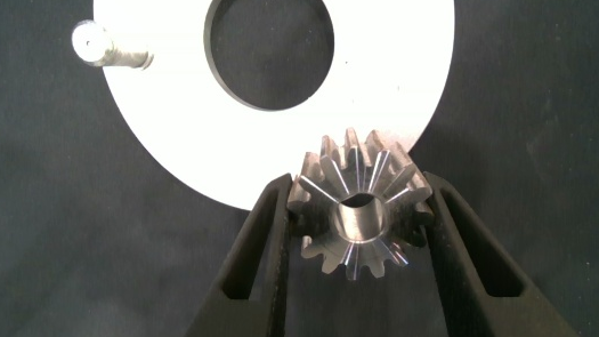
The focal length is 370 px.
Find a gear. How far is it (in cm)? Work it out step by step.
Pixel: (359, 191)
Edges: (294, 184), (422, 225)
Size in pixels = √((422 - 294)² + (225 - 184)²) = 134 px
Physical size ≈ 3.9 cm
Depth = focal length × physical size / size in pixels = 370 × 3.9 / 134 = 10.8 cm
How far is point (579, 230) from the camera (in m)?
0.158
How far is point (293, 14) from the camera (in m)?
0.140
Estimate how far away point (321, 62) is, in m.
0.144
